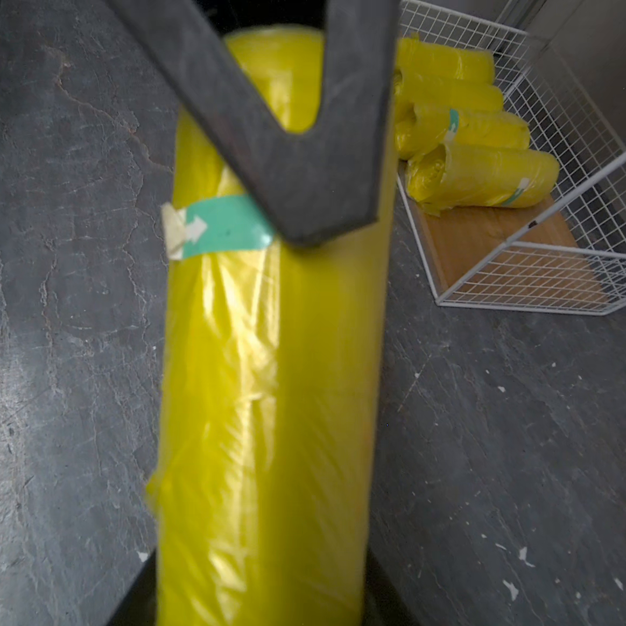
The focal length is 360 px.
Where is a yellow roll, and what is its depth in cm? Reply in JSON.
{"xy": [459, 176], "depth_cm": 31.3}
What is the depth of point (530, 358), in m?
0.319
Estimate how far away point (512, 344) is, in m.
0.322
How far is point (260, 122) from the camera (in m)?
0.049
